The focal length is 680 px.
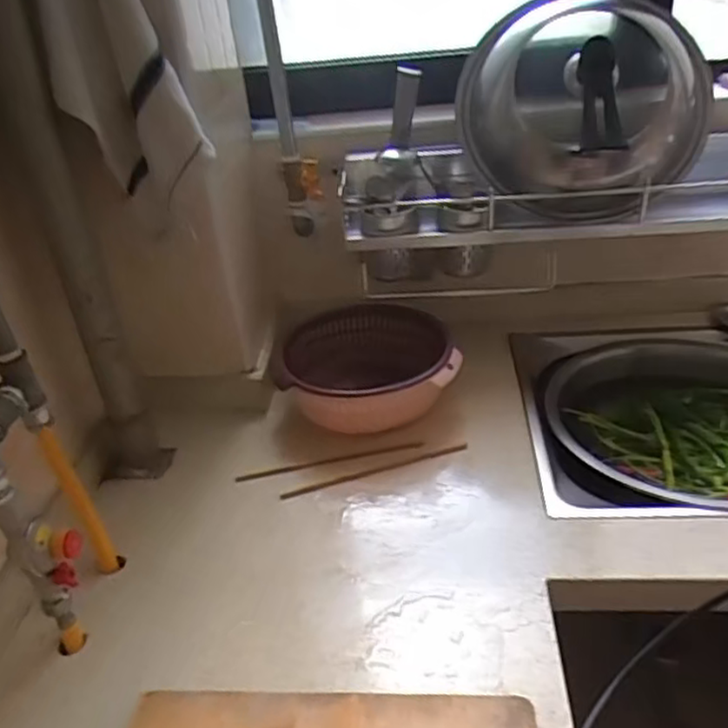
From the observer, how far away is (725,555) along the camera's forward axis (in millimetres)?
669

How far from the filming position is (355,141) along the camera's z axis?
968 mm

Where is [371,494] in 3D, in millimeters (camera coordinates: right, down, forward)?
(9, 153, 792)

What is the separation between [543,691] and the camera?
565 millimetres

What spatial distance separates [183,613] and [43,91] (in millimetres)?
521

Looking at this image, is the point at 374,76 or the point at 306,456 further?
the point at 374,76

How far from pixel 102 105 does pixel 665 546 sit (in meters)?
0.722

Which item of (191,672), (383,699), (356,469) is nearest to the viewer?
(383,699)

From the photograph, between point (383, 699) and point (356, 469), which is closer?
point (383, 699)

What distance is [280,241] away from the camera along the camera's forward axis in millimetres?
1051

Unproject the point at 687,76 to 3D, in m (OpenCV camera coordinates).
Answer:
(0.445, -0.395, 0.931)

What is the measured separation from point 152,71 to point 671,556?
2.299 feet

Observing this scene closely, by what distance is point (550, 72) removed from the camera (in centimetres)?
104.7

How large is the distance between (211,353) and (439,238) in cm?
37.2

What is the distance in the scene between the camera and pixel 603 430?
0.927 meters

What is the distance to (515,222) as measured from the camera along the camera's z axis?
94.5cm

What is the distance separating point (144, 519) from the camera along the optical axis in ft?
2.587

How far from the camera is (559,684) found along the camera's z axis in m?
0.571

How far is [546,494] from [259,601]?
0.339 meters

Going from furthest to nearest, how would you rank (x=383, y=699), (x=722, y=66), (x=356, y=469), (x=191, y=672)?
1. (x=722, y=66)
2. (x=356, y=469)
3. (x=191, y=672)
4. (x=383, y=699)

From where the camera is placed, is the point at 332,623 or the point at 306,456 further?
the point at 306,456

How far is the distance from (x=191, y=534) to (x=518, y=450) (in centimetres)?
40.2

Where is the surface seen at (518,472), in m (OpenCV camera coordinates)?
(0.184, 0.129, 0.807)
